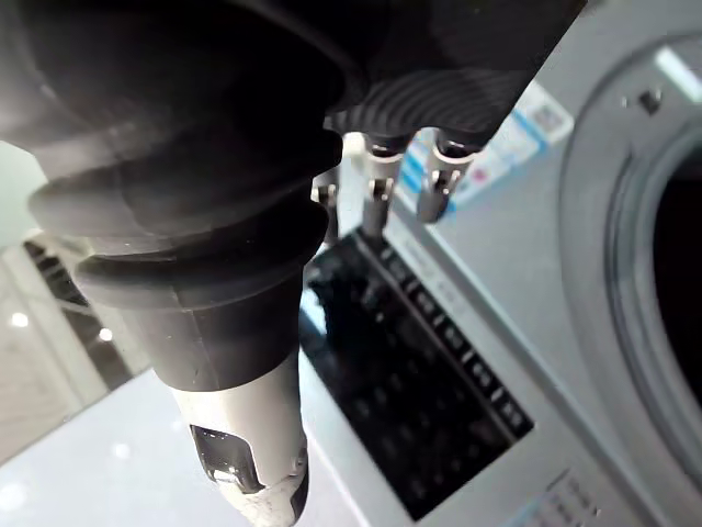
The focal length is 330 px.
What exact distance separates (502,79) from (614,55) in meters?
0.33

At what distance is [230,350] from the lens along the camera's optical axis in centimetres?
6.0

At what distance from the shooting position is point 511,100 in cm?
7.4

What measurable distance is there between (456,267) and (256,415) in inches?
7.03

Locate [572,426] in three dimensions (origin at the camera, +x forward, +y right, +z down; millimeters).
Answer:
(198, 137, 89)

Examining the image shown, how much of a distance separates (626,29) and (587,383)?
1.050 feet

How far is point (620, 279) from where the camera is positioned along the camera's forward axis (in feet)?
0.75

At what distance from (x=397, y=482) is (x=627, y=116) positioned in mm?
327

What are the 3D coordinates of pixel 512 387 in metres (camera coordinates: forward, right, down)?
(0.200, 0.103, 0.066)

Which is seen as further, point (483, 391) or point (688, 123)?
point (688, 123)

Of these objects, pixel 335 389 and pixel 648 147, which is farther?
pixel 648 147

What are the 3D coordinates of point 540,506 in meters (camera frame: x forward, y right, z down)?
(0.181, 0.108, 0.125)

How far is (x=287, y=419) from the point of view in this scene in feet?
0.25

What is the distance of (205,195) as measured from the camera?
4.4 centimetres

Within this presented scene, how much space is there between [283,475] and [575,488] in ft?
0.64

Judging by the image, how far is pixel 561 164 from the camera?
24.5 centimetres

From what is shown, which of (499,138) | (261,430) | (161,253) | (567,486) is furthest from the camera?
(499,138)

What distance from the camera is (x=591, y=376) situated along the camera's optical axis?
20.8cm

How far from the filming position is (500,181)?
9.30 inches

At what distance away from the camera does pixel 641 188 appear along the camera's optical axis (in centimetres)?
25.2

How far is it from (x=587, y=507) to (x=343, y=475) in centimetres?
13.8

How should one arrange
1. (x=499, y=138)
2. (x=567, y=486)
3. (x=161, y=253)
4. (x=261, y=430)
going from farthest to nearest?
(x=499, y=138)
(x=567, y=486)
(x=261, y=430)
(x=161, y=253)
